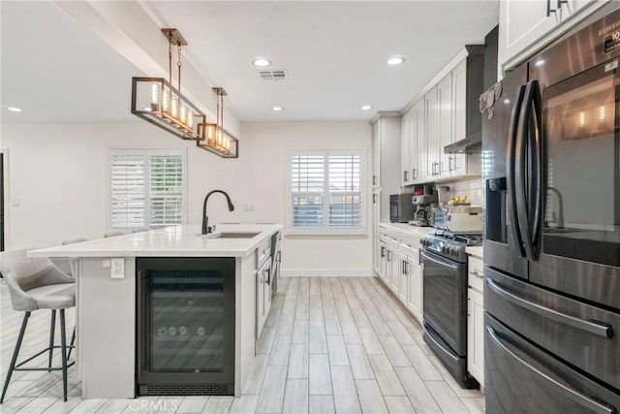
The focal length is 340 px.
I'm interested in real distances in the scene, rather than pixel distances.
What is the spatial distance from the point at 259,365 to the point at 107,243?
141 centimetres

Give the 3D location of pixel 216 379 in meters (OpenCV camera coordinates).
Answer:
(-0.59, 1.10, 2.14)

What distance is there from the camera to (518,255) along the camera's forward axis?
4.41ft

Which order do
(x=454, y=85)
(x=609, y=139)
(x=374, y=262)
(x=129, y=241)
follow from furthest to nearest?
(x=374, y=262), (x=454, y=85), (x=129, y=241), (x=609, y=139)

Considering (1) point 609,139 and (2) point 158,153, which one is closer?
(1) point 609,139

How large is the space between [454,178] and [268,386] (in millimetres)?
2798

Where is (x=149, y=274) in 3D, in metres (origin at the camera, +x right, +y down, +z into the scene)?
(-1.02, 0.43, 2.15)

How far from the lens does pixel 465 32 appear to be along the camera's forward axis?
2.74m

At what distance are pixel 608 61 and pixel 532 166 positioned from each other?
0.37m

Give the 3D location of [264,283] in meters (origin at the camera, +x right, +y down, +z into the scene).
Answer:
(-0.41, 0.69, 3.06)

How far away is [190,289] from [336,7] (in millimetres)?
2174

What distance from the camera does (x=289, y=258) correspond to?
5727 millimetres

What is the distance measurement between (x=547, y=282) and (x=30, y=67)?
4394 mm

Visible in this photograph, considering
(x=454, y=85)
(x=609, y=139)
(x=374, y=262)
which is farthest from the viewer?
(x=374, y=262)

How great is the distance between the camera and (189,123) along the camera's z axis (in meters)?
3.00

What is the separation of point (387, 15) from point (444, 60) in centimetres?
106

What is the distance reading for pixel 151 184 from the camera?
18.8 feet

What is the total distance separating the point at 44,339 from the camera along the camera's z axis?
3.01 meters

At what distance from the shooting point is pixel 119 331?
2.08 m

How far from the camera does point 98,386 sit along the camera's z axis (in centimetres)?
209

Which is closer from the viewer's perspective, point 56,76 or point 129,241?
point 129,241

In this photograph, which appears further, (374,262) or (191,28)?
(374,262)

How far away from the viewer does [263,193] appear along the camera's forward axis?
18.9ft
